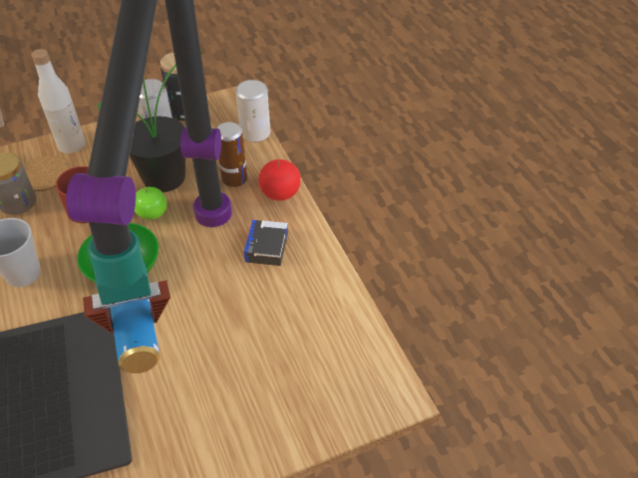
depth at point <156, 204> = 4.5 ft.
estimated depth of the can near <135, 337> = 3.0 ft.
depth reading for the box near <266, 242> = 4.3 ft.
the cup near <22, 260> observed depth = 4.1 ft.
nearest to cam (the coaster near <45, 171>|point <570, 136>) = The coaster near <45, 171>.
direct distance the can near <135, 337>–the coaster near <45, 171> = 2.3 ft.
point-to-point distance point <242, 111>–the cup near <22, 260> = 1.7 ft.
